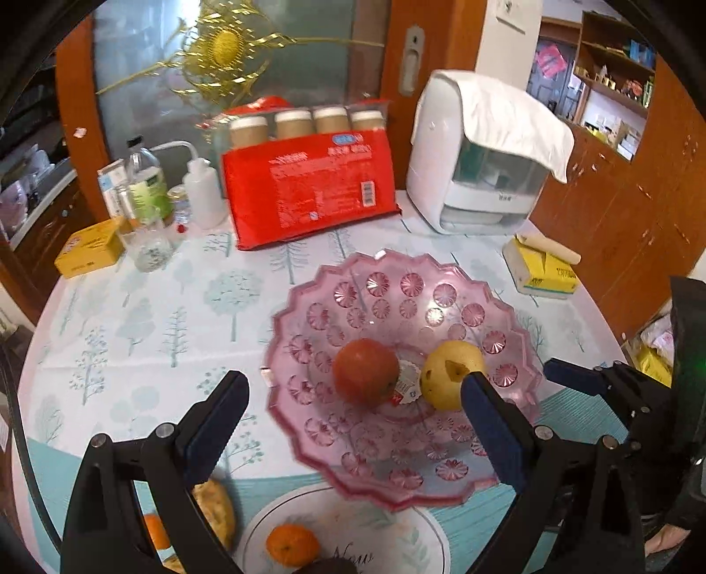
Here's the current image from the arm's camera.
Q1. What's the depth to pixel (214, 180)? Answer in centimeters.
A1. Estimated at 39.2 cm.

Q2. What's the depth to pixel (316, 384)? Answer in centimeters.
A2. Estimated at 25.2 cm.

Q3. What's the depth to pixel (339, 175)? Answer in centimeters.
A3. Estimated at 39.0 cm.

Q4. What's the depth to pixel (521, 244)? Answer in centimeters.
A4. Estimated at 40.3 cm.

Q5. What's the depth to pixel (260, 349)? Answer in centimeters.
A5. Estimated at 30.2 cm.

